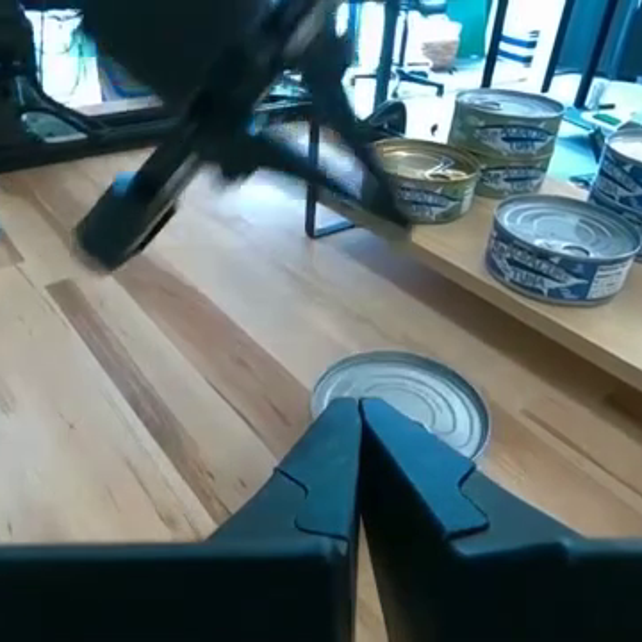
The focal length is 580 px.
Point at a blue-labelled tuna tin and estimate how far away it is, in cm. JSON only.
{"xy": [560, 246], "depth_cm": 33.1}
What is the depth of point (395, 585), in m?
0.078
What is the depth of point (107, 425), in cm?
30.0
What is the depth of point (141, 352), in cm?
35.0
